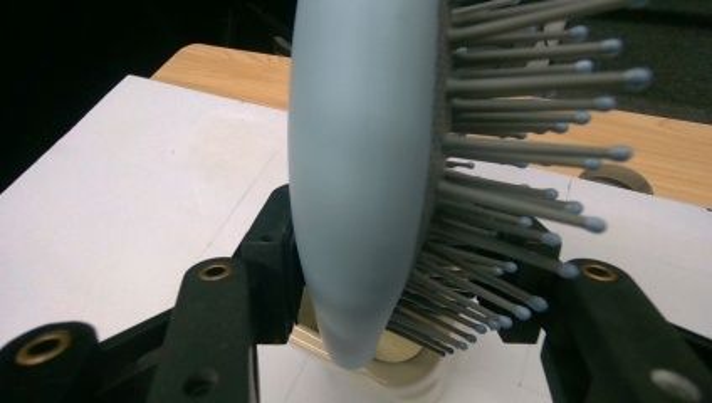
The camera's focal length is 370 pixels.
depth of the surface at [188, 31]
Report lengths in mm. approximately 1281 mm
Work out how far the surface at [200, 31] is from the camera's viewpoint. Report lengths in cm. approximately 132.7 cm
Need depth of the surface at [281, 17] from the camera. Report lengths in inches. approximately 56.4 in
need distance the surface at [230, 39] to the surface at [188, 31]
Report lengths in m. approximately 0.157 m
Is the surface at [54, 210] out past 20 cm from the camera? yes
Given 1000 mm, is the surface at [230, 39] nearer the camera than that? no
